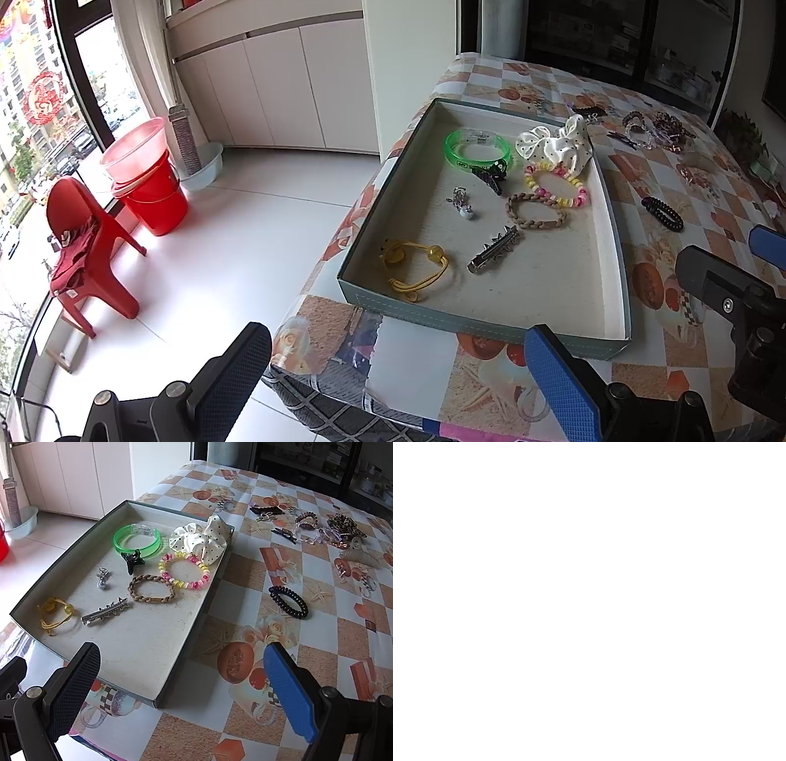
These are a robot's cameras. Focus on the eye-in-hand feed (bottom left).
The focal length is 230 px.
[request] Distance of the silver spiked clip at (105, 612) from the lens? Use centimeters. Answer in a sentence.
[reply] Measured from the camera, the silver spiked clip at (105, 612) is 26.0 cm away.
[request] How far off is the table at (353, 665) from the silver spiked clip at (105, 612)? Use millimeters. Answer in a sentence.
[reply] A straight line from the silver spiked clip at (105, 612) to the table at (353, 665) would be 335 mm long.
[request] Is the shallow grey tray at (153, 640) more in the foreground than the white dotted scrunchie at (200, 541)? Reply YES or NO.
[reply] YES.
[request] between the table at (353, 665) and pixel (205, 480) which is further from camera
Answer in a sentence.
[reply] Checking the table at (353, 665) against pixel (205, 480), the farther from the camera turns out to be pixel (205, 480).
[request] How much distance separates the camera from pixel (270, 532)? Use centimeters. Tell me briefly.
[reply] The depth of pixel (270, 532) is 41.8 cm.
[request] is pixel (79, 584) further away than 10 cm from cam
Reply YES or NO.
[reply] YES.
